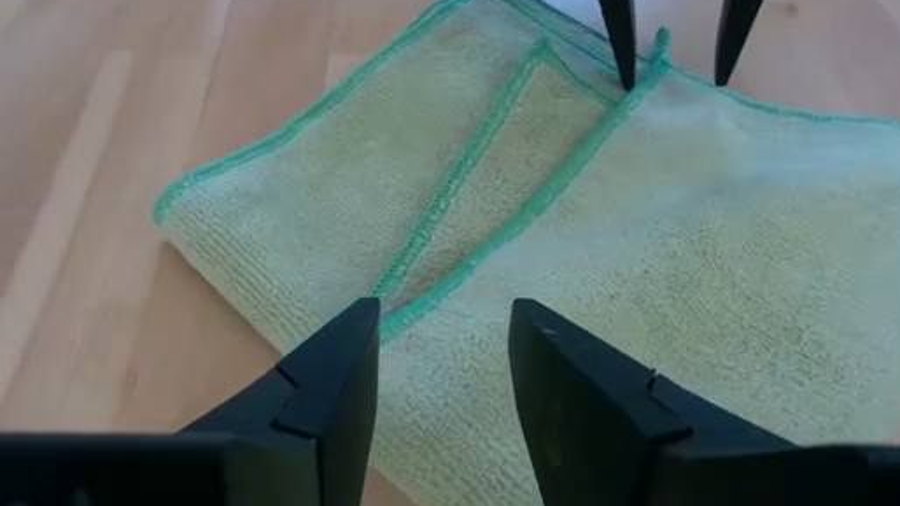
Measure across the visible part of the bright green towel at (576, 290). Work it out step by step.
Real span ~ 24.1 cm
Edge pixels: (217, 162), (898, 405)
Apparent span = sqrt((898 - 217)**2 + (405 - 162)**2) = 723 px
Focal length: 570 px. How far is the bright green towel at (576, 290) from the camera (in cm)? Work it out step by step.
Depth = focal length * real span / apparent span = 570 * 24.1 / 723 = 19.0 cm
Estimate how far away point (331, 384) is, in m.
0.07
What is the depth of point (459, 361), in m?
0.18
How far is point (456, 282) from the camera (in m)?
0.19
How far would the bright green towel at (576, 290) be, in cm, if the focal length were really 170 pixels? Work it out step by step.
Depth = focal length * real span / apparent span = 170 * 24.1 / 723 = 5.7 cm
